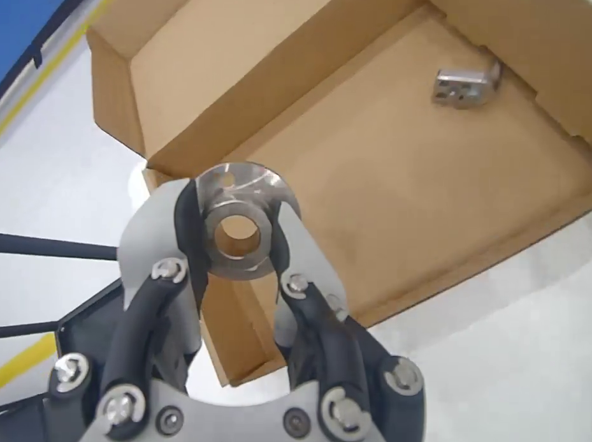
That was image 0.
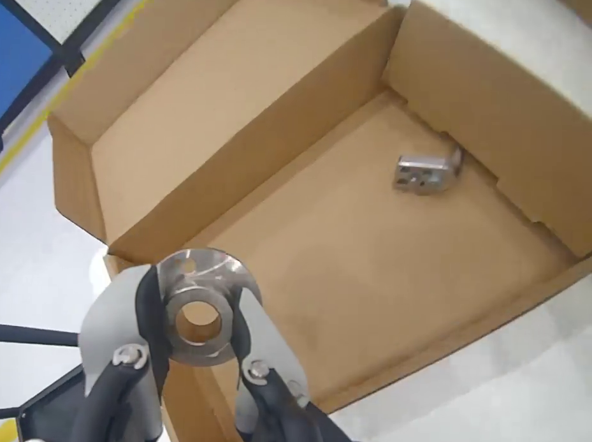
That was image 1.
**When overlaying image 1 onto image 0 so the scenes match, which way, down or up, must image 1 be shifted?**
Up.

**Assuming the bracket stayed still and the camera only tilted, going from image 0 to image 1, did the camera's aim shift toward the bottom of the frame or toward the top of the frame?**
Toward the top of the frame.

